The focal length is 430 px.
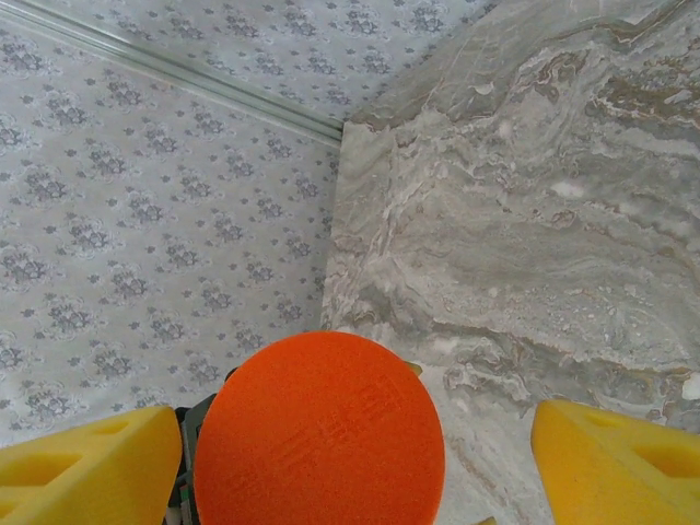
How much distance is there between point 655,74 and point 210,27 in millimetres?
564

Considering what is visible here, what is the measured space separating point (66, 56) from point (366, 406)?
0.763 m

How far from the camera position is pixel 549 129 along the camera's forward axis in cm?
39.7

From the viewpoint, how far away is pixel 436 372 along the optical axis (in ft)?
1.510

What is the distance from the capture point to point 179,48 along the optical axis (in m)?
0.669

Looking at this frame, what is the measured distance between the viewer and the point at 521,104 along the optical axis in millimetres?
434

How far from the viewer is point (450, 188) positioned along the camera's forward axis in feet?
1.647

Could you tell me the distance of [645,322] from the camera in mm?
296

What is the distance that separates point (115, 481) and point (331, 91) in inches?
29.30

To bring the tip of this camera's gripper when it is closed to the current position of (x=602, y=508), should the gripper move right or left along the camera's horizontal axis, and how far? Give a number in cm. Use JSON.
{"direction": "right", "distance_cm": 4.1}

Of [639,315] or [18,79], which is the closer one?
[639,315]

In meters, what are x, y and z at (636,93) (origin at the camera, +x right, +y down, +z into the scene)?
(0.225, -0.134, 0.334)

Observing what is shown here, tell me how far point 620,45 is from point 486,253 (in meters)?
0.209

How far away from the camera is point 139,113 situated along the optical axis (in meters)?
0.669

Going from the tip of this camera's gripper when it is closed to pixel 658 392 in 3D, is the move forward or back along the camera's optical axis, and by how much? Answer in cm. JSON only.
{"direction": "forward", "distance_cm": 18.8}

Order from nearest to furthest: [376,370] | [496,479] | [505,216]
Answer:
[376,370]
[496,479]
[505,216]

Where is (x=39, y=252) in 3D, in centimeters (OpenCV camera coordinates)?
(-42.7, -1.5, 57.9)

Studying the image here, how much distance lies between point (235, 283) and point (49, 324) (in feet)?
0.861

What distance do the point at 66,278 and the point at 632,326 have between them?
66.6cm

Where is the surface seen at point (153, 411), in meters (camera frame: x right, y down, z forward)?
(-0.040, 0.030, 0.086)

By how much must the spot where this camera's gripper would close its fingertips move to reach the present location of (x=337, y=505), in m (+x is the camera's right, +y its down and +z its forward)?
(-0.004, 0.010, -0.015)

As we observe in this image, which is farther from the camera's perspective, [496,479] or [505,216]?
[505,216]

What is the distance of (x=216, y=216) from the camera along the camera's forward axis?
712 millimetres

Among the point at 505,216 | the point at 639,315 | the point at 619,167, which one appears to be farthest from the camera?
the point at 505,216

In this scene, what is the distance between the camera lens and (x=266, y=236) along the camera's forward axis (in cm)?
75.4

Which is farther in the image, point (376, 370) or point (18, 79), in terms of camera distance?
point (18, 79)

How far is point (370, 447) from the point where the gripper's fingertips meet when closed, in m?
0.011
